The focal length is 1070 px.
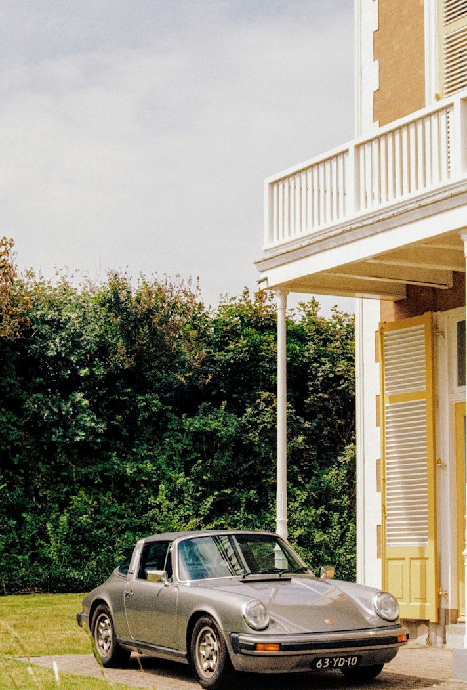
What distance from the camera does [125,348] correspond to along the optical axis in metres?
21.2

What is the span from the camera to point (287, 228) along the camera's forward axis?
43.8 ft

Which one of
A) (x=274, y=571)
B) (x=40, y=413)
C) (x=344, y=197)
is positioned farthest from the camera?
(x=40, y=413)

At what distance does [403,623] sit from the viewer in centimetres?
1309

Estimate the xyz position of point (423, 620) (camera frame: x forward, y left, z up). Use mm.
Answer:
(12791, -2251, -3267)

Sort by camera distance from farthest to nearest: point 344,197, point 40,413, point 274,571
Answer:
1. point 40,413
2. point 344,197
3. point 274,571

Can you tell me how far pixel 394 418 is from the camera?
13603 mm

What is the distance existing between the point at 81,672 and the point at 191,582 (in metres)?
1.36

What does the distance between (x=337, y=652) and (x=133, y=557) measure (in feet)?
9.03

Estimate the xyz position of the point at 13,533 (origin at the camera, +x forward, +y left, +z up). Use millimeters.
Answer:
(19157, 3943, -3372)

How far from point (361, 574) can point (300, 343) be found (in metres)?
9.92

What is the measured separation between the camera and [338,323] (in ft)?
77.8

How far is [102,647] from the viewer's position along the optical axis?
10.9 meters

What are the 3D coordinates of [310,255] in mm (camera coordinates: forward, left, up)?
(12864, -926, 1080)

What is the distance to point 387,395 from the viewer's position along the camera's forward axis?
13738mm

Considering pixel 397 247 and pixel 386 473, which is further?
pixel 386 473

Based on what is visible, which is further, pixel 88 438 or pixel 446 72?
pixel 88 438

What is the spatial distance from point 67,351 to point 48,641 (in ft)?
30.0

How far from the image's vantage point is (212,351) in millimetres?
22532

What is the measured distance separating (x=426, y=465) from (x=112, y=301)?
982cm

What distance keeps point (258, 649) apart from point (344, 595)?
1.13 m

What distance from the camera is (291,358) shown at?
22.9 m

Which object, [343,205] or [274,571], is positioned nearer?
[274,571]
